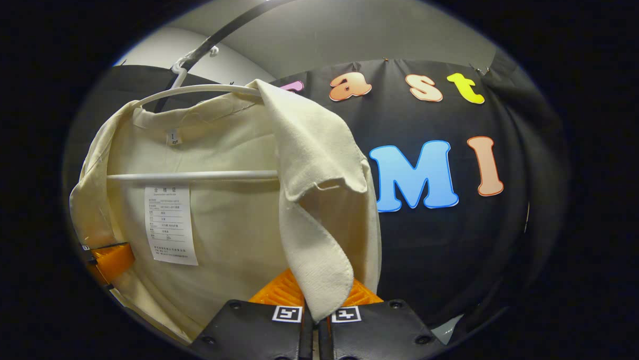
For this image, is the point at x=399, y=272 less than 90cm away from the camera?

Yes

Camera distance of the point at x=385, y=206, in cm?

61.0cm

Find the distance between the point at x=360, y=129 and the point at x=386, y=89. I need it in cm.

30.6cm

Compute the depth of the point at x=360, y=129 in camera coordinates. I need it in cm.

70.4cm

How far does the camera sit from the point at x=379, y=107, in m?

0.687m

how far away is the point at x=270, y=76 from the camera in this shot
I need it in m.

2.089m

